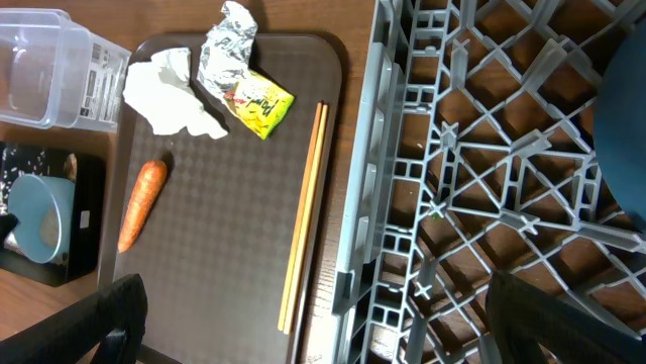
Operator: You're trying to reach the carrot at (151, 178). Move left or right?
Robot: Left
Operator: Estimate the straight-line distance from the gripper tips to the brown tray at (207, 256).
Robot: 32.3 cm
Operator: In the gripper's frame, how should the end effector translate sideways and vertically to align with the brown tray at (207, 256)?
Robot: 13.4 cm to the left, then 17.0 cm down
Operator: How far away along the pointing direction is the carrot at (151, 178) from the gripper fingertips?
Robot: 28.4 cm
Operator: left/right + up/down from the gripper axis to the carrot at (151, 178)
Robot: 20.3 cm to the left, then 8.9 cm down
